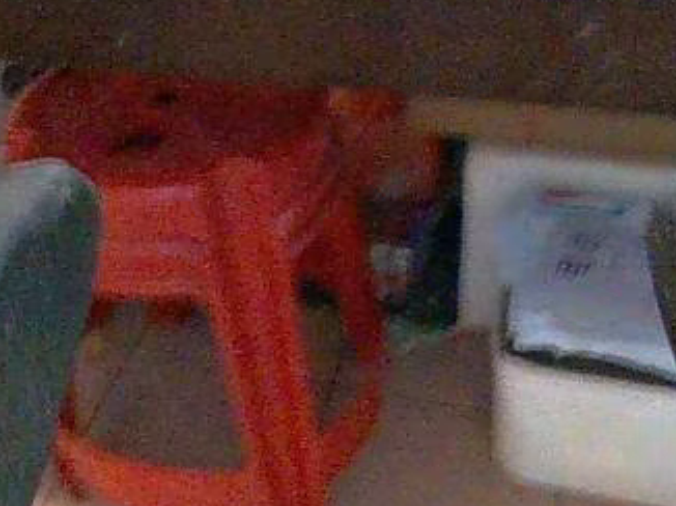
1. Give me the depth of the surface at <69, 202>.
approximately 9.1cm
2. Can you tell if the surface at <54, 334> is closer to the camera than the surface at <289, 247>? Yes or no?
yes
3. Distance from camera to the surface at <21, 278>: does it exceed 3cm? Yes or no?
yes
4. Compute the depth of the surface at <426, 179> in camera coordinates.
approximately 104.6cm
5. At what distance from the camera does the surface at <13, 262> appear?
approximately 7.4cm
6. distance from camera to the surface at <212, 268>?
approximately 69.4cm
